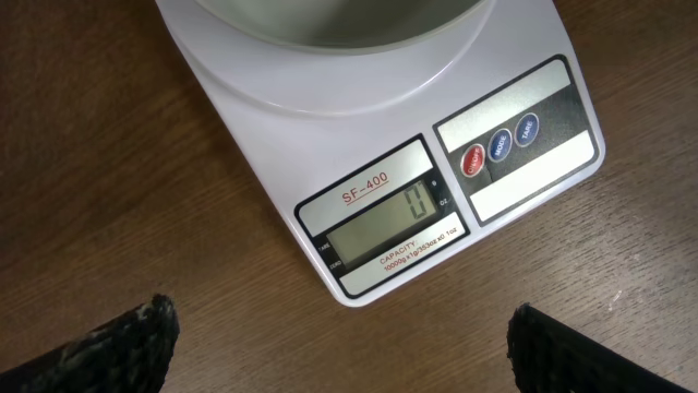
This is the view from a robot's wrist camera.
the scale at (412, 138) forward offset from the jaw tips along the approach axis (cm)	8.5
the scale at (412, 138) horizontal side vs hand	right
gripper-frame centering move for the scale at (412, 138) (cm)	2.9 right, 2.6 up
